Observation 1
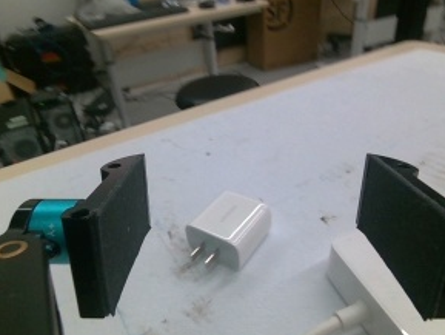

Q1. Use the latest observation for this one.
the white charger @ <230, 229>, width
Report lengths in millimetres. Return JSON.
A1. {"answer_mm": 58}

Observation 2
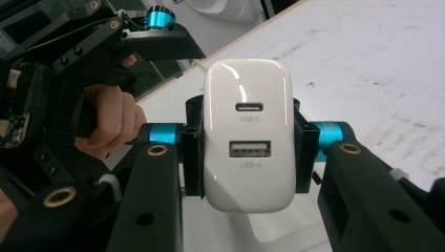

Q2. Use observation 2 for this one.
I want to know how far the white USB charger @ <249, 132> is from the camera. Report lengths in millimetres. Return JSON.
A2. {"answer_mm": 88}

